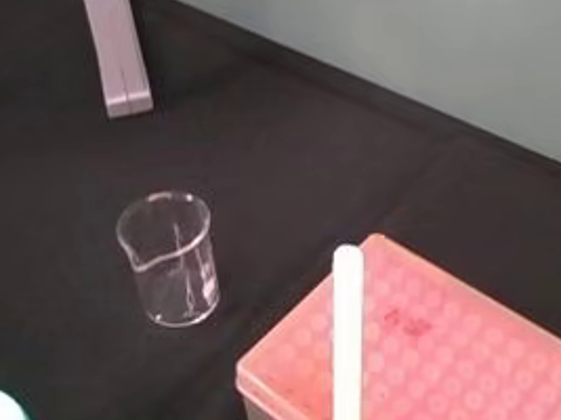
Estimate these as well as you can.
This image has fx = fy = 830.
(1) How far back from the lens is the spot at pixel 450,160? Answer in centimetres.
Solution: 43.5 cm
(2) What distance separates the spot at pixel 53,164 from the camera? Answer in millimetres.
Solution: 452 mm
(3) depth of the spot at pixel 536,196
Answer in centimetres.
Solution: 41.3 cm
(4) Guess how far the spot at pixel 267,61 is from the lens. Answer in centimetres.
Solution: 50.4 cm
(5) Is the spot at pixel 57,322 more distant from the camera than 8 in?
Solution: yes
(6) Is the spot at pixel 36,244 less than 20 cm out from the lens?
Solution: no
